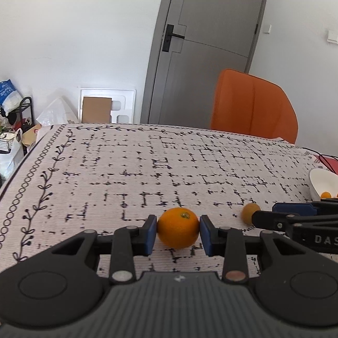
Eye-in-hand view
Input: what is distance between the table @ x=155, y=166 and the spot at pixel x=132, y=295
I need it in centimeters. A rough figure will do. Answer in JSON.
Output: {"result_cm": 25}
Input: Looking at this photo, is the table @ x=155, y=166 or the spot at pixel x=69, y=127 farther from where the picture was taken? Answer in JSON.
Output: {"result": "spot at pixel x=69, y=127"}
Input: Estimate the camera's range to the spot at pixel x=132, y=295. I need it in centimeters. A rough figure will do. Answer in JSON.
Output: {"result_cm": 5}
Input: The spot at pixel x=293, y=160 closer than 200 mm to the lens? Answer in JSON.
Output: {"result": false}
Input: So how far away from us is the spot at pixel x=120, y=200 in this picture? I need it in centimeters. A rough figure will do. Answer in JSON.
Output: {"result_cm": 22}
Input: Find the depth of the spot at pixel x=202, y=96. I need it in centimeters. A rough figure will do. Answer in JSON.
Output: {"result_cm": 161}
